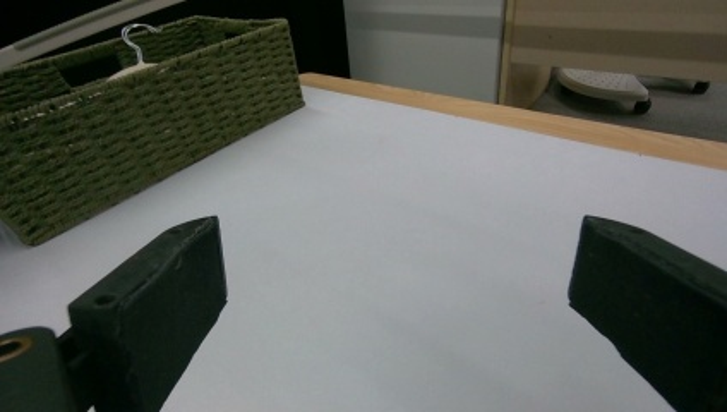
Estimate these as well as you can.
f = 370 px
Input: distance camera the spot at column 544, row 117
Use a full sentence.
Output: From the viewpoint of this photo, the spot at column 544, row 117 is 48.2 centimetres away.
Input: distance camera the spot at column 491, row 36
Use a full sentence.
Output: From the viewpoint of this photo, the spot at column 491, row 36 is 139.2 centimetres away.
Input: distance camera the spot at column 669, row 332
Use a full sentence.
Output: From the viewpoint of this photo, the spot at column 669, row 332 is 6.9 centimetres away.
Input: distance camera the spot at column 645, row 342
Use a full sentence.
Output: From the viewpoint of this photo, the spot at column 645, row 342 is 7.4 centimetres away.
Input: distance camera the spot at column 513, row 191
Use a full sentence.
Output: From the viewpoint of this photo, the spot at column 513, row 191 is 34.1 centimetres away.
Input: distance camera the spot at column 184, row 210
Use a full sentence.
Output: From the viewpoint of this photo, the spot at column 184, row 210 is 38.8 centimetres away.
